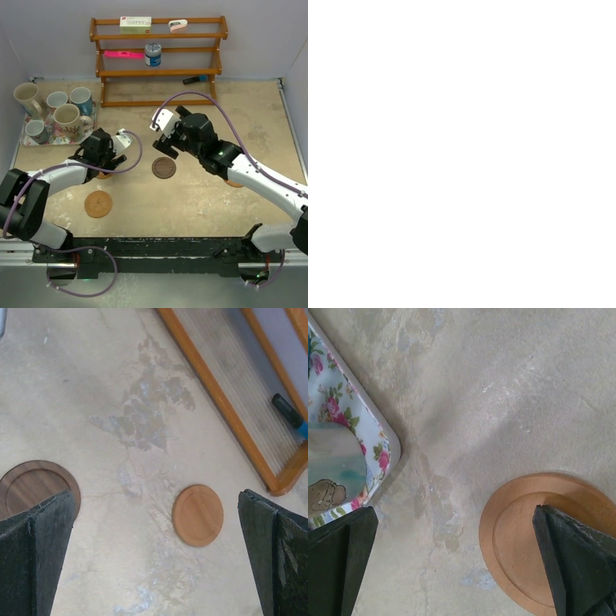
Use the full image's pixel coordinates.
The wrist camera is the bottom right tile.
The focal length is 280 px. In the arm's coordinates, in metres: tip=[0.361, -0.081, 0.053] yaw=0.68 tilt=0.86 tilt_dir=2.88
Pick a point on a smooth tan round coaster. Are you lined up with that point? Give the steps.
Smooth tan round coaster: pixel (522, 525)
Going straight down, the gripper lands at: (490, 495)
Gap right in the picture ~ 0.024 m
Gap up in the picture ~ -0.014 m
Picture right, in the arm's axes = (cos(yaw), sin(yaw)) = (cos(0.68), sin(0.68)) = (0.778, 0.629)
Picture up, in the arm's axes = (-sin(yaw), cos(yaw)) = (-0.629, 0.778)
Move = gap right * picture right + gap up * picture up = 0.024 * (0.778, 0.629) + (-0.014) * (-0.629, 0.778) = (0.027, 0.004) m
New position = tip + move = (0.361, -0.081) + (0.027, 0.004) = (0.388, -0.077) m
Length of the move = sqrt(0.027**2 + 0.004**2) = 0.027 m
Lined up (within 0.02 m)? 0.027 >= 0.02, so no
